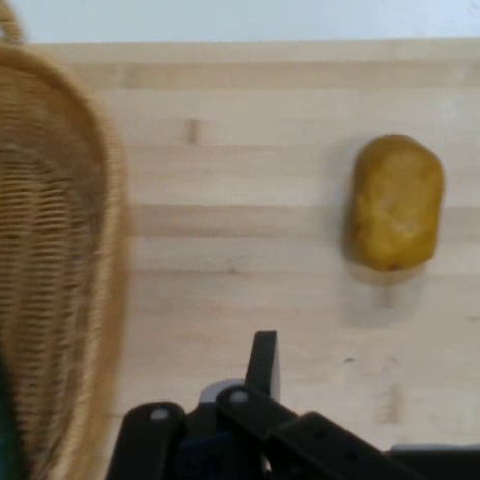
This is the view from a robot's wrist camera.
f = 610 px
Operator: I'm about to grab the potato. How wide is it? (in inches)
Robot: 2.1
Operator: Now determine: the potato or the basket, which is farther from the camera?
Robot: basket
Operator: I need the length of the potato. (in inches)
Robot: 3.5
